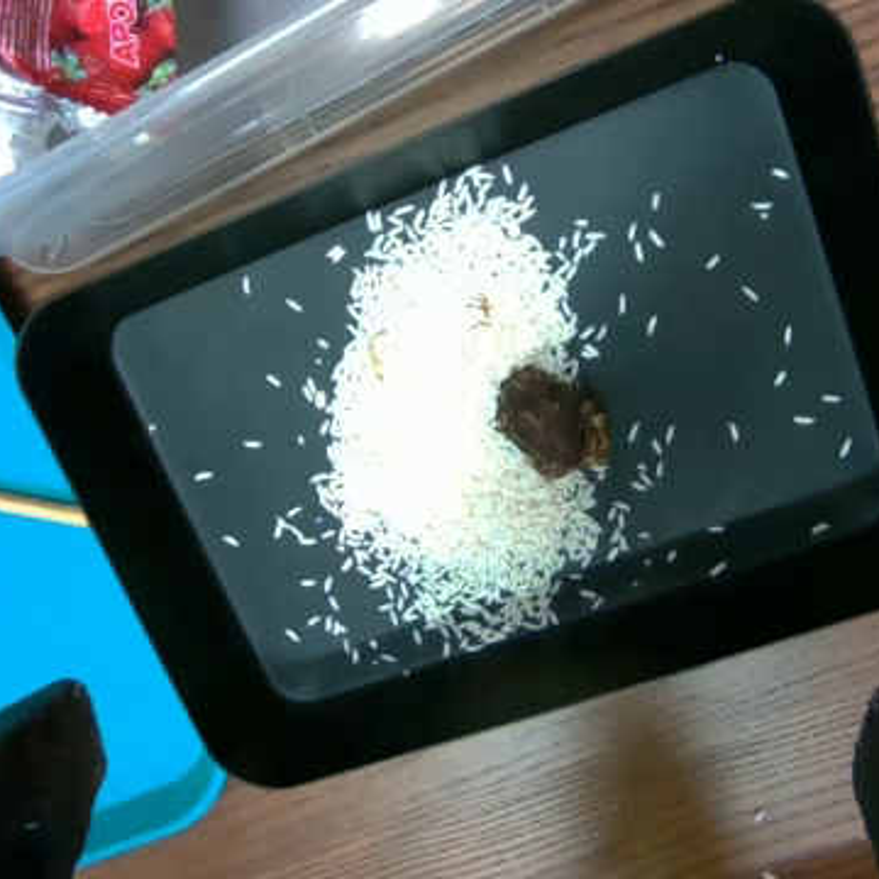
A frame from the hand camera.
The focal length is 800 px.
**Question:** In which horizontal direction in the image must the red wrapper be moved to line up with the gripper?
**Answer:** right

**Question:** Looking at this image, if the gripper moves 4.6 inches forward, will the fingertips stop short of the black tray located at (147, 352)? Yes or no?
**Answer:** yes

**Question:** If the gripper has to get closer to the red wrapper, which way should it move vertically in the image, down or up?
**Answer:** up

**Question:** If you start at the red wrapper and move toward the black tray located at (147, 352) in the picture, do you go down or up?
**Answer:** down

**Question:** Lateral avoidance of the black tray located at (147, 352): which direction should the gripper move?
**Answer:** right

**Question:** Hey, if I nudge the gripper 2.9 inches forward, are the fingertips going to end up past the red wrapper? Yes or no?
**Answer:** no

